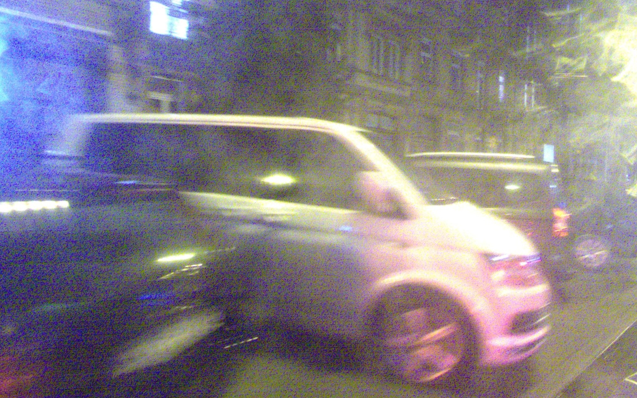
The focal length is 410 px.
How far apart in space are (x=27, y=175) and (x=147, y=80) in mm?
10410

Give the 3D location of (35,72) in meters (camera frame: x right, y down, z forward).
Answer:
(-6.61, -2.85, 9.27)

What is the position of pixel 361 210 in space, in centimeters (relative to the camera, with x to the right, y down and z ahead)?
(32, 8, 308)

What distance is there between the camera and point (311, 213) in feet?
10.4

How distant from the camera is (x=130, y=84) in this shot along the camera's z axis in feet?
34.0

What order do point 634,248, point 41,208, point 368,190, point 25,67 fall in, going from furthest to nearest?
point 25,67, point 634,248, point 368,190, point 41,208

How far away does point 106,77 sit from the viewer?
10026 mm

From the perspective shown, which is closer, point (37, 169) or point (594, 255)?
point (37, 169)

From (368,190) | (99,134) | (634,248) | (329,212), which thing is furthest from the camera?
(634,248)

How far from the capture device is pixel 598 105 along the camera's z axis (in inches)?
1439

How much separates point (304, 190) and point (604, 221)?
18.4 ft

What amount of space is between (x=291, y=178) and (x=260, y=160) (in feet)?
1.22

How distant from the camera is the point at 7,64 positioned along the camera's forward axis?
8659mm

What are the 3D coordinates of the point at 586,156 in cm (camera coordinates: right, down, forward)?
(2288, -351, 3507)

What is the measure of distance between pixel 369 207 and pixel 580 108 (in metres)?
38.1

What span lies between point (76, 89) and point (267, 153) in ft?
29.3

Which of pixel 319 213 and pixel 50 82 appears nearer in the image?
pixel 319 213

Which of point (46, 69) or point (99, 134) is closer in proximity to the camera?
point (99, 134)

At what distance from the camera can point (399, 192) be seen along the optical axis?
2979mm

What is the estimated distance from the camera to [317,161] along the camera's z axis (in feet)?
10.9

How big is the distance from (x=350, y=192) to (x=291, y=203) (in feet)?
1.60

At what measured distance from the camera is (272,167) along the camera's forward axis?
3.33 metres

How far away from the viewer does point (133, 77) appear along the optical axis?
10390mm
